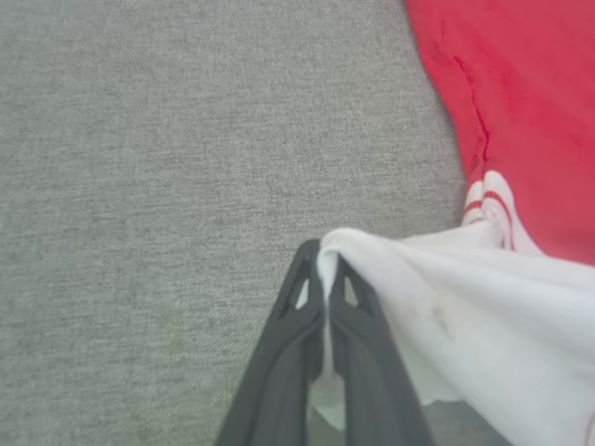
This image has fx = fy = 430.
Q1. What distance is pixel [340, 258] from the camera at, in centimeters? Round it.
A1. 9 centimeters.

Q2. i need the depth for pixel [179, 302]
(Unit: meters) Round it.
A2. 0.14 meters.

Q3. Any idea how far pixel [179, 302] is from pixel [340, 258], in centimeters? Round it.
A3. 7 centimeters.

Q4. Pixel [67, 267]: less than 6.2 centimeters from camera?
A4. No.

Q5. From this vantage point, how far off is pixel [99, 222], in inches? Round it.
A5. 6 inches.

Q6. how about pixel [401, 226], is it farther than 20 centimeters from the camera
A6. No.

